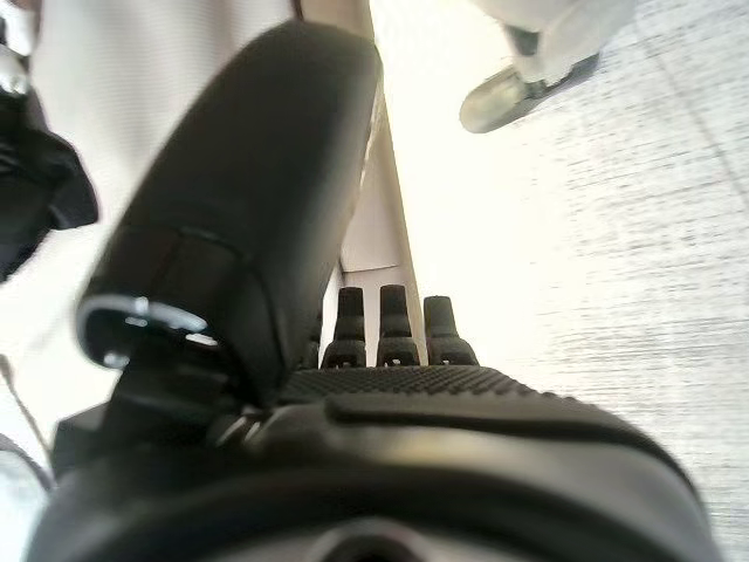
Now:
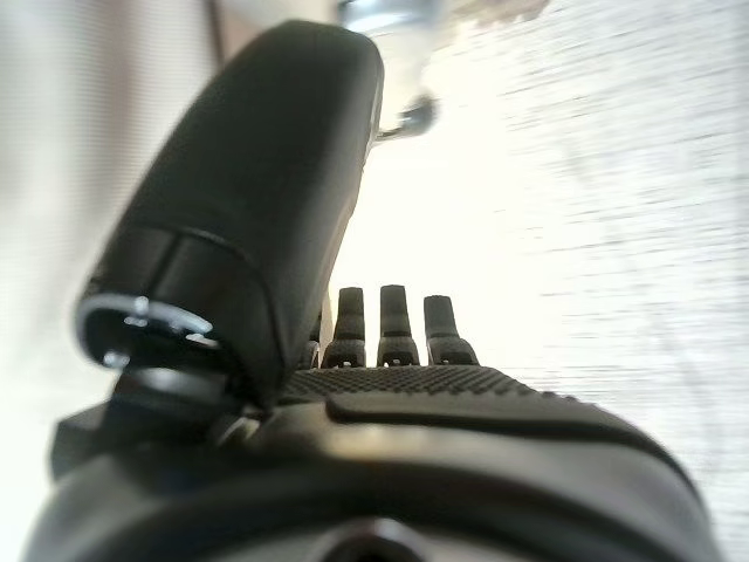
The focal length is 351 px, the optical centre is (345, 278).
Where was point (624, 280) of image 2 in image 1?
[726, 219]
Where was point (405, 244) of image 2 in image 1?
[479, 204]
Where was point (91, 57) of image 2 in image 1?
[202, 45]
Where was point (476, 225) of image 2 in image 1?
[556, 176]
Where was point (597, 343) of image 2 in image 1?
[698, 291]
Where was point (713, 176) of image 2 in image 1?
out of view
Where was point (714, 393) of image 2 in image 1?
out of view
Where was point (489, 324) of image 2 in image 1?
[575, 280]
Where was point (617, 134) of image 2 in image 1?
[706, 63]
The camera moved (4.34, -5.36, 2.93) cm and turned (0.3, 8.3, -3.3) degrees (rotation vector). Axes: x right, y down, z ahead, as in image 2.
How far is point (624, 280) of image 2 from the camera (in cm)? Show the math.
Same point in image 1: (726, 219)
Lens distortion: small
Without the rotation = (726, 219) rotated by (-0.3, -8.3, 3.3) degrees = (632, 246)
Parallax in y = 246 - 280 = -34 px
Pixels from centre = 246 - 278 = -32 px
Depth = (focal length * move down - pixels from centre * move ahead) / parallax = (351 * (-5.36) - (-32) * 2.93) / (-34) = (-1881.36 - (-93.76)) / (-34) = -1787.6 / (-34) = 52.6 cm
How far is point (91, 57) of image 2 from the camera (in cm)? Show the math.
Same point in image 1: (202, 45)
Lens distortion: small
Without the rotation = (202, 45) rotated by (-0.3, -8.3, 3.3) degrees = (154, 21)
Parallax in x = 154 - 91 = 63 px
Pixels from centre = 154 - 345 = -191 px
Depth = (focal length * move right - pixels from centre * move ahead) / parallax = (351 * 4.34 - (-191) * 2.93) / 63 = (1523.34 - (-559.63)) / 63 = 2082.97 / 63 = 33.1 cm
